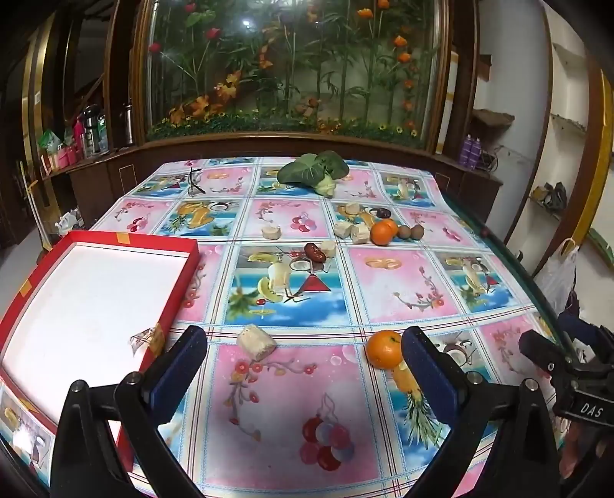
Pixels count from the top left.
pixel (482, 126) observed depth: 994 mm
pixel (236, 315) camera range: 213 mm
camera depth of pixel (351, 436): 133 mm
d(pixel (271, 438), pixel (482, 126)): 1728 mm
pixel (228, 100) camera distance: 991 mm
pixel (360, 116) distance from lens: 1133 mm
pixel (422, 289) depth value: 260 mm
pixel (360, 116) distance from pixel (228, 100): 728 mm
